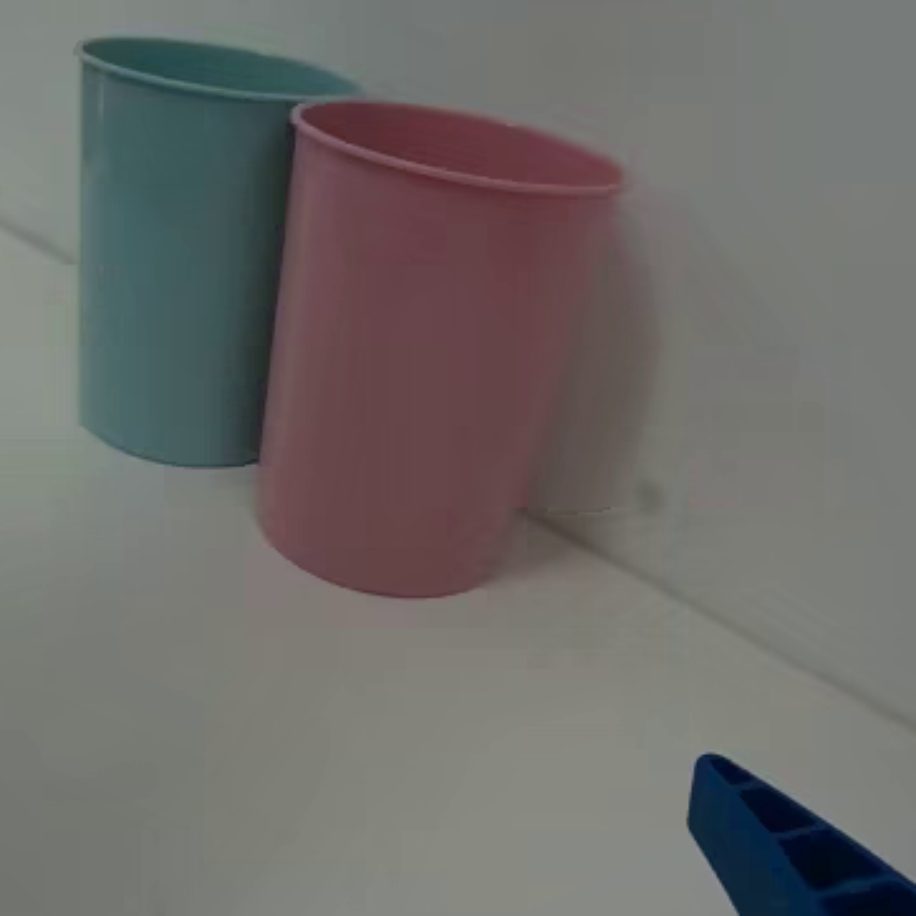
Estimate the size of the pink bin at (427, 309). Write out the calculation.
True size ≈ 26.9 cm
Opposite edges: (377, 592), (464, 113)
Size in pixels = √((464 − 377)² + (592 − 113)²) = 487 px
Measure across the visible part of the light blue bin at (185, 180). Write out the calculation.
True size ≈ 26.2 cm
Opposite edges: (115, 446), (223, 49)
Size in pixels = √((223 − 115)² + (446 − 49)²) = 411 px
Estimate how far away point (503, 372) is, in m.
0.470
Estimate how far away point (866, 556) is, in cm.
49.8
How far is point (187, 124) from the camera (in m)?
0.501
